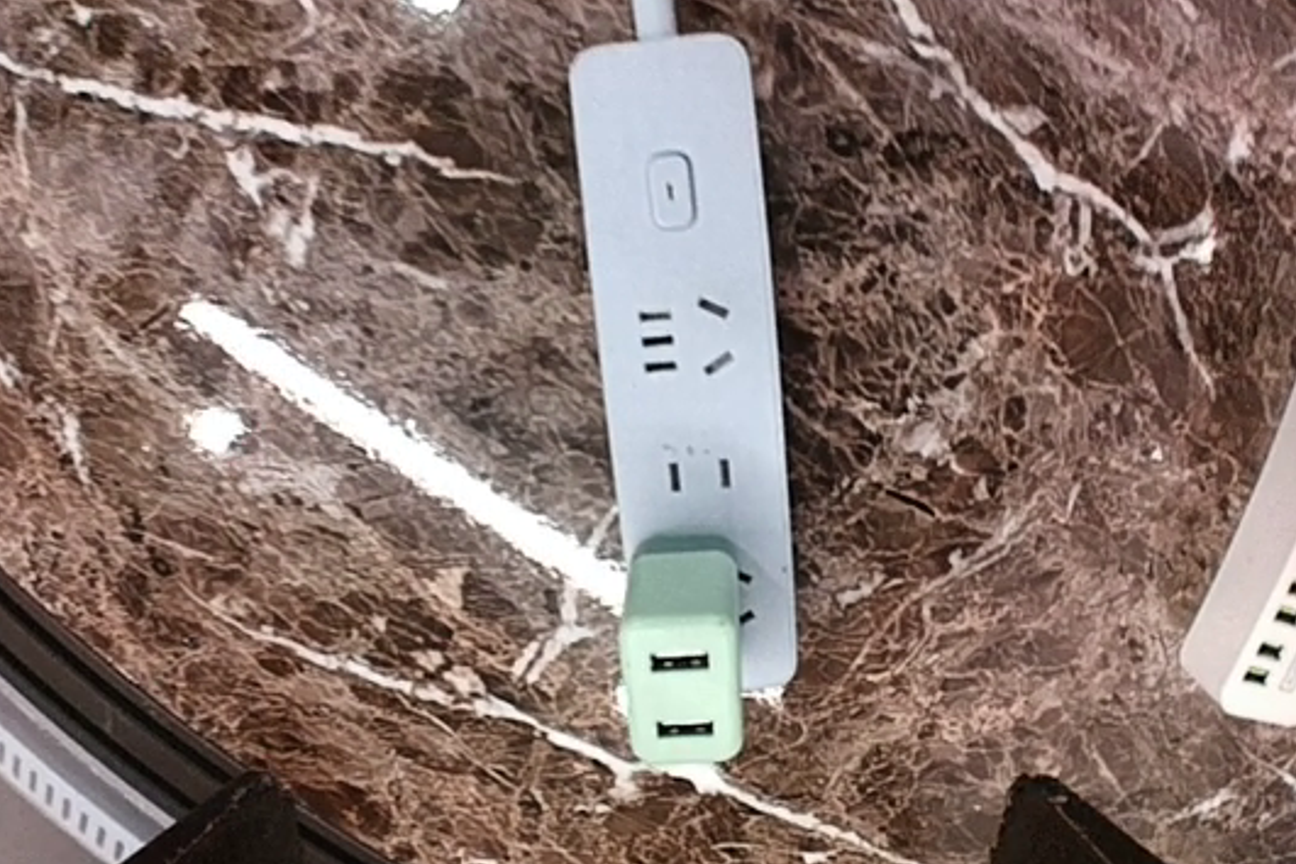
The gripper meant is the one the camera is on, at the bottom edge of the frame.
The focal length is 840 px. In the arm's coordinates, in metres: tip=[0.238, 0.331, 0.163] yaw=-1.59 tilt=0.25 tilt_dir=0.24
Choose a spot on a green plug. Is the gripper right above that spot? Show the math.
Green plug: pixel (679, 640)
Spot straight below the gripper: (683, 513)
Error right in the picture: about 0.000 m
Error up in the picture: about -0.014 m
Picture right, in the arm's axes = (cos(yaw), sin(yaw)) = (cos(-1.59), sin(-1.59)) = (-0.019, -1.000)
Picture up, in the arm's axes = (-sin(yaw), cos(yaw)) = (1.000, -0.019)
Move = error right * picture right + error up * picture up = 0.000 * (-0.019, -1.000) + (-0.014) * (1.000, -0.019) = (-0.014, 0.000) m
Goal = tip + move = (0.238, 0.331) + (-0.014, 0.000) = (0.224, 0.331) m
Length of the move = sqrt((-0.014)^2 + 0.000^2) = 0.014 m
Lined up (within 0.02 m)? 0.014 < 0.02, so yes
